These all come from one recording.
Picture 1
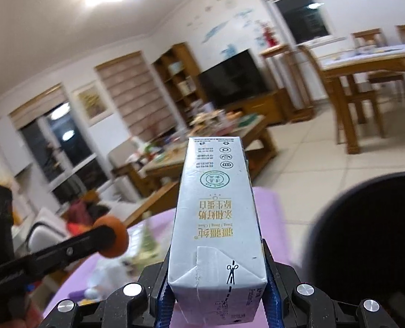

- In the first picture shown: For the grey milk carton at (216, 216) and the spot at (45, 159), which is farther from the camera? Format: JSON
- {"estimate": "spot at (45, 159)"}
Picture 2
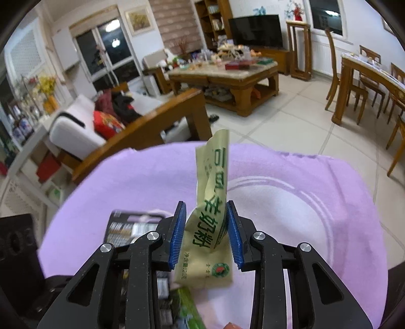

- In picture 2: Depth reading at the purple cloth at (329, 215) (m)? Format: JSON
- {"estimate_m": 0.12}
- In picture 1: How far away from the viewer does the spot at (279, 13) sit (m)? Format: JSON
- {"estimate_m": 2.94}
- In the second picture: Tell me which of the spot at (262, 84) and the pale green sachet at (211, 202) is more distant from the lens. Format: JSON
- {"estimate": "spot at (262, 84)"}
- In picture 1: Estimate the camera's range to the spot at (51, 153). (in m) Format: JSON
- {"estimate_m": 3.18}
